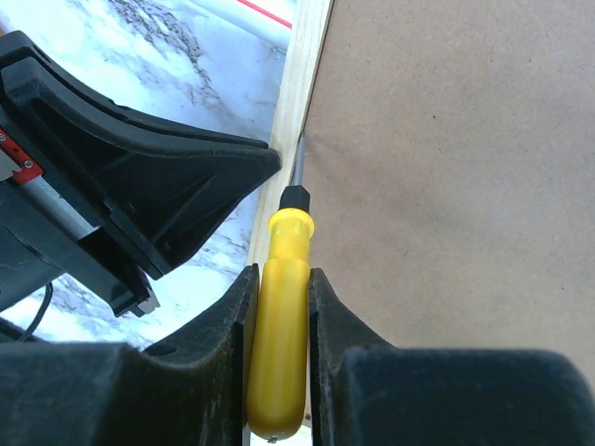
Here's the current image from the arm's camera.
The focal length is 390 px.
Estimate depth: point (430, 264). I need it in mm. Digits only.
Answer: 221
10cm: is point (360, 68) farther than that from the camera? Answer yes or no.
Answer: Yes
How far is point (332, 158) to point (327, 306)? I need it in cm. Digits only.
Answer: 12.1
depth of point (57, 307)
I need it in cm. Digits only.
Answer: 33.4
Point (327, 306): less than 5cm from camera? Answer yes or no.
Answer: No
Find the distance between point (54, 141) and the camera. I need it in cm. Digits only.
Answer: 13.1
